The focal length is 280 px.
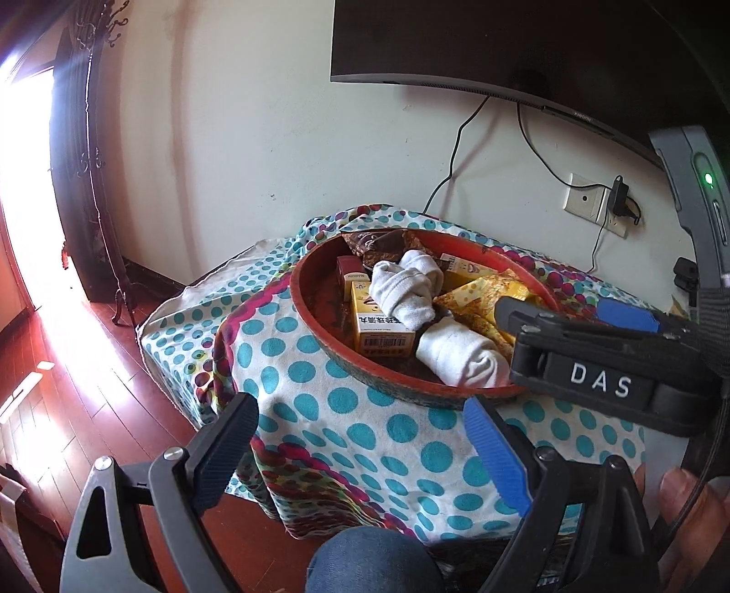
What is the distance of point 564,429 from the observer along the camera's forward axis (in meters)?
0.19

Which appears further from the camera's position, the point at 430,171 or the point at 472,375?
the point at 430,171

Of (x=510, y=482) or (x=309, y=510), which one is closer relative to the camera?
(x=510, y=482)

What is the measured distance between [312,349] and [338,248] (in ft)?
0.58

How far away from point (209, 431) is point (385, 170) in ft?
2.06

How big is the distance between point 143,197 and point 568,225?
173.3 centimetres

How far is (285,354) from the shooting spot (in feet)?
0.82

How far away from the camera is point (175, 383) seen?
425mm

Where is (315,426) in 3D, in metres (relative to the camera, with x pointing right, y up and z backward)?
(-0.037, -0.094, -0.221)

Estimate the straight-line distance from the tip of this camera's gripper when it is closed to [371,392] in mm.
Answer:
97

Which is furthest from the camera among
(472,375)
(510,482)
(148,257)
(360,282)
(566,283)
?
(148,257)

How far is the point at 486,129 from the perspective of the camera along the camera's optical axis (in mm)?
433

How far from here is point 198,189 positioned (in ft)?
2.78

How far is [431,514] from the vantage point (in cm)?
19.9

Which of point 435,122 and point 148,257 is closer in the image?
point 435,122

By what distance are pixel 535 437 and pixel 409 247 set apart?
0.25 m

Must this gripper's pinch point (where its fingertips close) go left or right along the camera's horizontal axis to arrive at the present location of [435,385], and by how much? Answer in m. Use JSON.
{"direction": "right", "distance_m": 0.052}

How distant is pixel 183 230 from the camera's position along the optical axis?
1.01m

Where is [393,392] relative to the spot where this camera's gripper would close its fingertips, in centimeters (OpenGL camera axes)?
(2.6, -2.5, -8.0)

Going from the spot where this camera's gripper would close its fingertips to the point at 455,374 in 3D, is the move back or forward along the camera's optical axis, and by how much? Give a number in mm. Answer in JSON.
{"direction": "forward", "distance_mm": 79}

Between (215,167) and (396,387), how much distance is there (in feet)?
3.09

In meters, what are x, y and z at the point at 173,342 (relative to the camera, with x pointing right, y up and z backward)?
(-0.355, -0.052, -0.444)

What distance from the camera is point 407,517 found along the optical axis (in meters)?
0.23

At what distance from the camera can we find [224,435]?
8.2cm

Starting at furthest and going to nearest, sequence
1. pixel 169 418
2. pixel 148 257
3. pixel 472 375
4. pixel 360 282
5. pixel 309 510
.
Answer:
pixel 148 257, pixel 169 418, pixel 309 510, pixel 360 282, pixel 472 375

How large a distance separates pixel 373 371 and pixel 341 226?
445mm

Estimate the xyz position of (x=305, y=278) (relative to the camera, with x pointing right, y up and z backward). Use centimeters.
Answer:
(-6.2, 4.2, -30.9)
